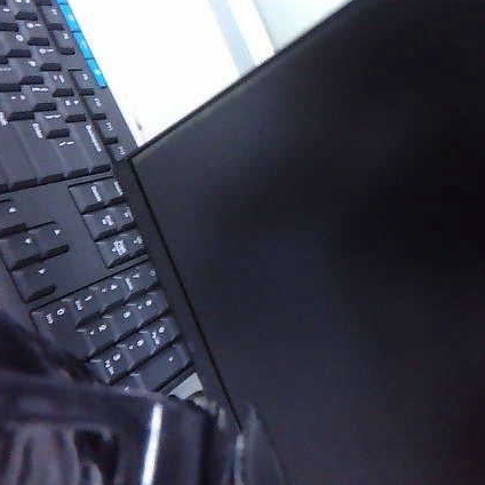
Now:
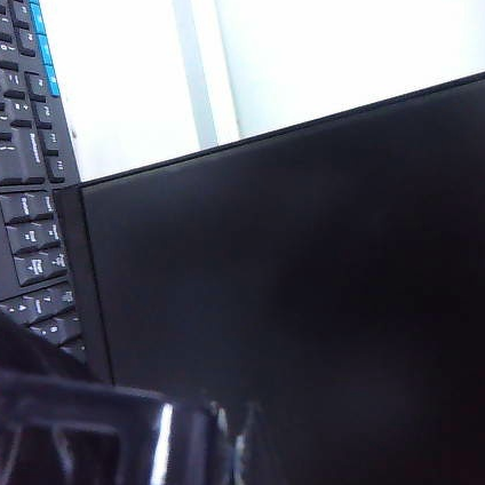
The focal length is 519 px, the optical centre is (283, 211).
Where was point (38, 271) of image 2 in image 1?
[121, 252]
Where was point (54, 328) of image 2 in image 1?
[149, 302]
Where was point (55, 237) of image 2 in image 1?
[130, 218]
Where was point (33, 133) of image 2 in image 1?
[89, 125]
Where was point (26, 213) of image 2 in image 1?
[99, 200]
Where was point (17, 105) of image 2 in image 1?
[68, 102]
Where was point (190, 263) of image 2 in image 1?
[243, 204]
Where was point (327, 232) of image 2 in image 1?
[370, 134]
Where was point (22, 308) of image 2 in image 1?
[113, 287]
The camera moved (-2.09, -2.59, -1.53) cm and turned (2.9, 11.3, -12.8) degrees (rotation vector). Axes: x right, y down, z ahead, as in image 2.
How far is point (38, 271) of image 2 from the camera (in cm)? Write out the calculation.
In image 1: (121, 252)
Lens distortion: small
Without the rotation = (121, 252) rotated by (-2.9, -11.3, 12.8) degrees = (-9, 231)
Disparity in x = -9 - 38 = -47 px
Pixels from centre = -9 - 283 = -292 px
Depth = (focal length * move right - pixels from centre * move ahead) / disparity = (519 * (-2.09) - (-292) * (-1.53)) / (-47) = (-1084.71 - 446.76) / (-47) = -1531.47 / (-47) = 32.6 cm
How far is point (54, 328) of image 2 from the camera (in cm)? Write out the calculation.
In image 1: (149, 302)
Lens distortion: small
Without the rotation = (149, 302) rotated by (-2.9, -11.3, 12.8) degrees = (9, 291)
Disparity in x = 9 - 54 = -45 px
Pixels from centre = 9 - 283 = -274 px
Depth = (focal length * move right - pixels from centre * move ahead) / disparity = (519 * (-2.09) - (-274) * (-1.53)) / (-45) = (-1084.71 - 419.22) / (-45) = -1503.93 / (-45) = 33.4 cm
